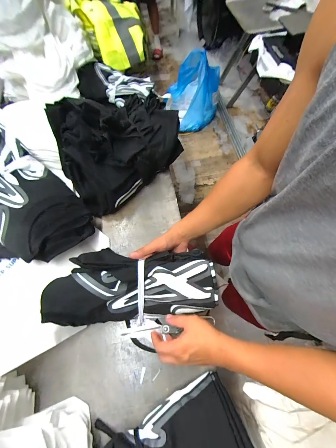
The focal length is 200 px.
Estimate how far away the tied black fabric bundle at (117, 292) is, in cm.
43.9
